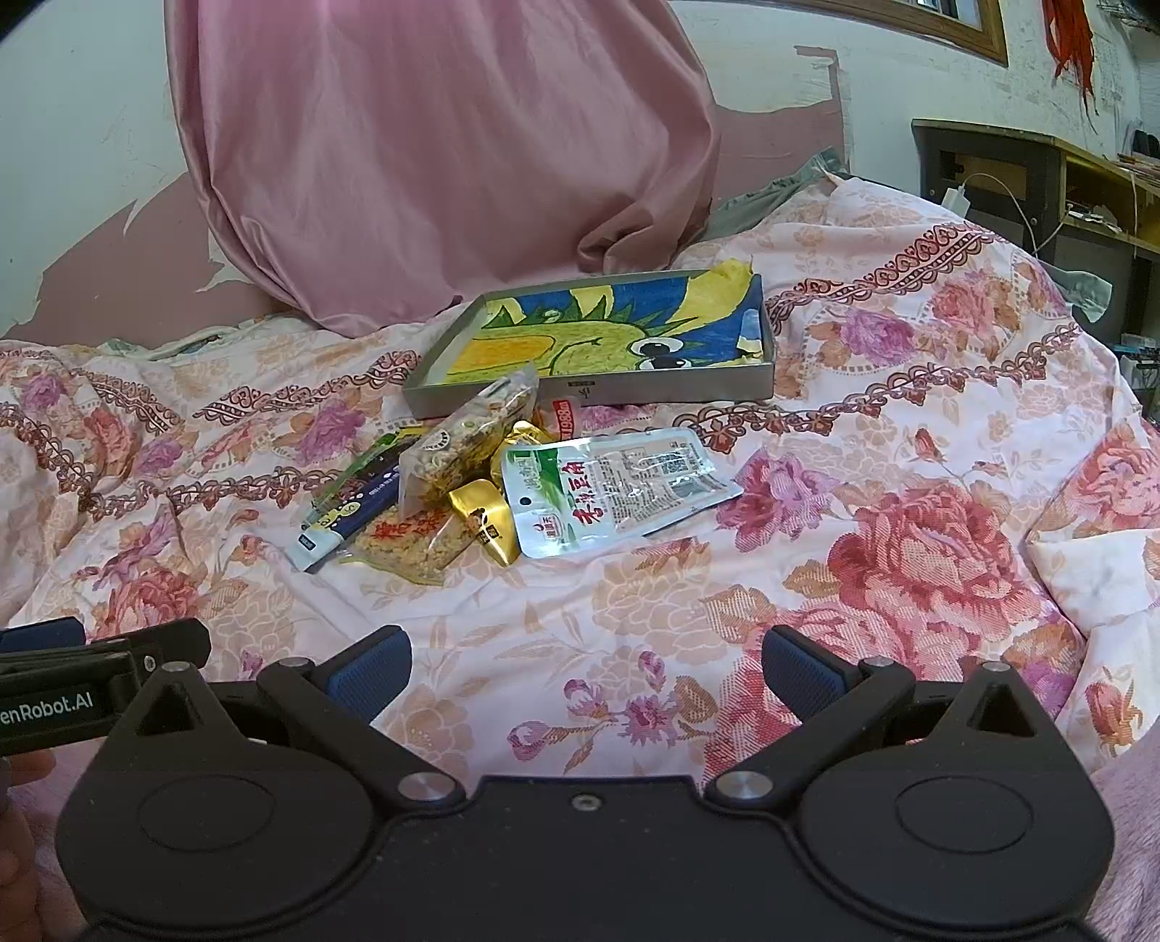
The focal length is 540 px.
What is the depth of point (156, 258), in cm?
76.0
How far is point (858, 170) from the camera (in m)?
0.852
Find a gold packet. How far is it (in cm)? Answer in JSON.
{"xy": [477, 501], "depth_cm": 35.9}
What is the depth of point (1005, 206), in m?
0.632
